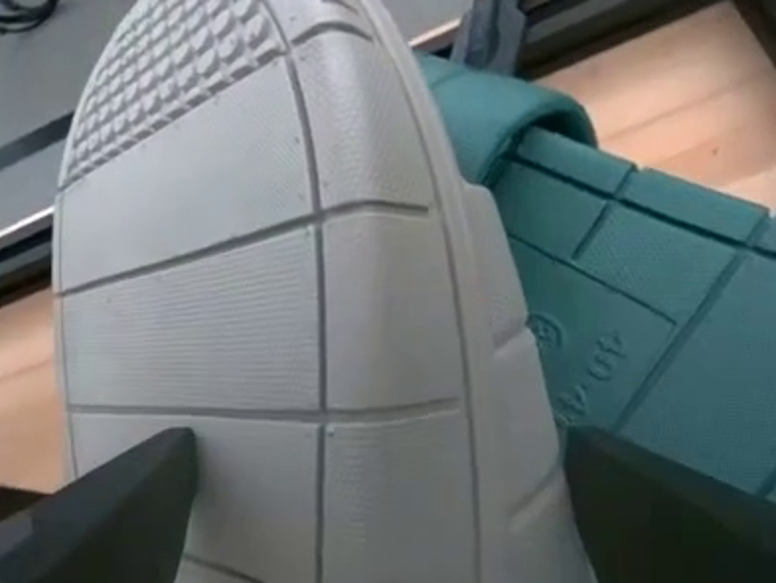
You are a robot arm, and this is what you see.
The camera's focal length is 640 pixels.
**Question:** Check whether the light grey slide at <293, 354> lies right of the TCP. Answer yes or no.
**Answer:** No.

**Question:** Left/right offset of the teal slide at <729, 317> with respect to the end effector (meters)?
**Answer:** right: 0.068

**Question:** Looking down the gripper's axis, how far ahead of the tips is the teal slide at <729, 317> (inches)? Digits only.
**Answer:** 0.9

